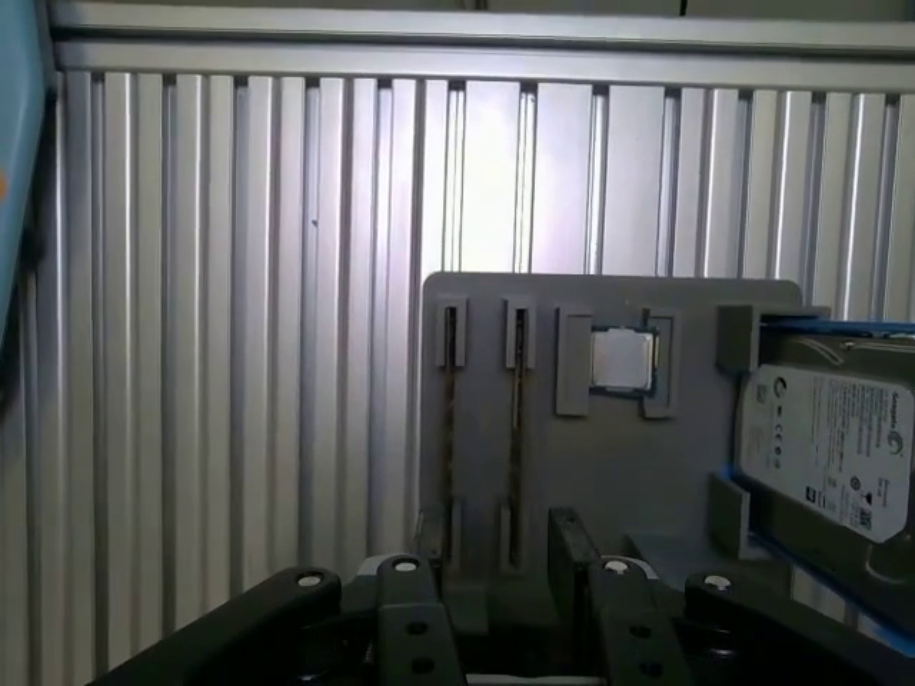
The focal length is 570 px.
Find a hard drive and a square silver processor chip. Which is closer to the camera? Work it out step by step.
Hard drive: at (824, 435), depth ≈ 22.9 cm
Square silver processor chip: at (621, 350), depth ≈ 29.7 cm
Depths: 22.9 < 29.7
Closer to the camera: hard drive
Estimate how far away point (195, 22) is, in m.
0.300
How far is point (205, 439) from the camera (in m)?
0.320
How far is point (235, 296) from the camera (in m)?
0.314
